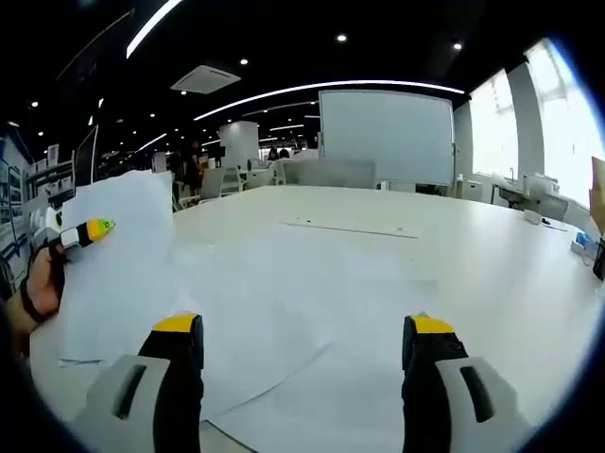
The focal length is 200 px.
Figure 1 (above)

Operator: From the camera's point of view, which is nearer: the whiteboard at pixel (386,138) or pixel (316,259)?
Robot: pixel (316,259)
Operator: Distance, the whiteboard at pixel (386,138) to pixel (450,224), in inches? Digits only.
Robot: 34.5
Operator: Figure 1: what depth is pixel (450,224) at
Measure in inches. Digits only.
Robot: 16.1
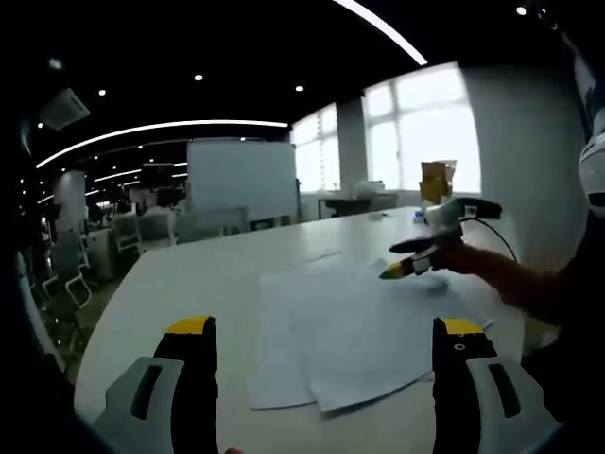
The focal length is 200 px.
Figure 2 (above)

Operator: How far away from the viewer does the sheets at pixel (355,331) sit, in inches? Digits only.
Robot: 10.9
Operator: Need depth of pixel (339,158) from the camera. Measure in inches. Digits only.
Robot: 140.1
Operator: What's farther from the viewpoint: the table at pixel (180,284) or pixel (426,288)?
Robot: table at pixel (180,284)
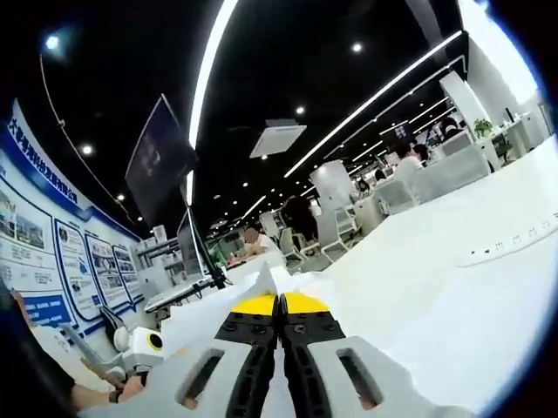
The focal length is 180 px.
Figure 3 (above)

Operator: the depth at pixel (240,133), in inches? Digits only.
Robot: 127.1
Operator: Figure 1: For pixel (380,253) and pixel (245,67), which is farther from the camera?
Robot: pixel (245,67)
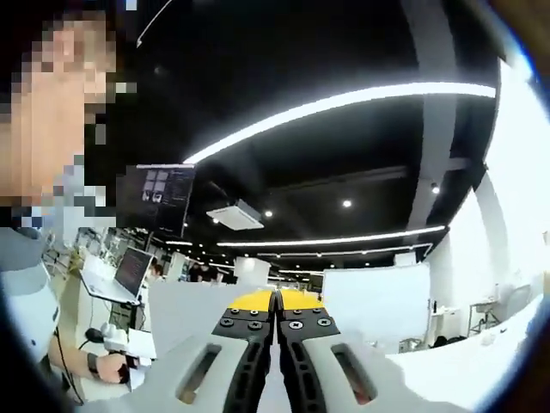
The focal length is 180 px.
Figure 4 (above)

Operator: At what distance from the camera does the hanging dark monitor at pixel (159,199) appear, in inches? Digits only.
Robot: 30.7
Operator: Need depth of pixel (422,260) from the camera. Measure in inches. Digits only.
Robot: 187.3
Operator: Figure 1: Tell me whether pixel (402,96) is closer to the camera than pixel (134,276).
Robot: no
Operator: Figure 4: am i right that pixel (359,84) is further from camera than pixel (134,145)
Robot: no
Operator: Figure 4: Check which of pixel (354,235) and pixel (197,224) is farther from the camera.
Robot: pixel (197,224)
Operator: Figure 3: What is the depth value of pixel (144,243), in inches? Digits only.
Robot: 156.2
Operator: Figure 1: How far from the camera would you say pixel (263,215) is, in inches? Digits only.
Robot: 20.8
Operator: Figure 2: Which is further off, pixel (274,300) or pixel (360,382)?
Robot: pixel (274,300)
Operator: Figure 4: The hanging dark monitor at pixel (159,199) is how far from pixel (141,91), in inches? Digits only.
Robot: 91.2
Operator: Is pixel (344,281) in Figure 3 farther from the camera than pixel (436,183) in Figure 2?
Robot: no
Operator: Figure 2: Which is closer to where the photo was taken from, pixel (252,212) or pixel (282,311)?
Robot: pixel (282,311)
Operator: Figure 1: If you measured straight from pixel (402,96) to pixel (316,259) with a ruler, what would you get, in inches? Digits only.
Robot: 50.4
